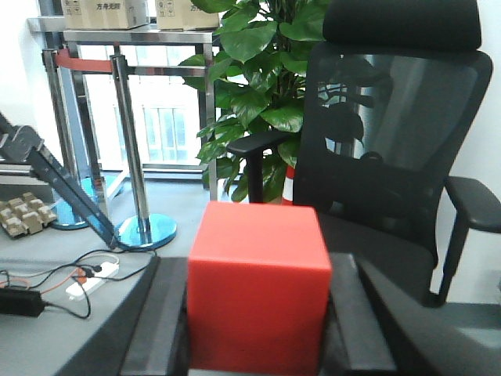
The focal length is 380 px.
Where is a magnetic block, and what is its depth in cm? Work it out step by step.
Pixel: (258, 290)
Edge pixels: (187, 283), (328, 293)
Size in the image = √((328 - 187)² + (293 - 283)²) = 141 px
Physical size ≈ 3.1 cm
Depth = focal length × physical size / size in the image = 380 × 3.1 / 141 = 8.4 cm
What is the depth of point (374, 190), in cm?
114.0
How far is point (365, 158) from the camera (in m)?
1.14
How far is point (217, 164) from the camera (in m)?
1.83
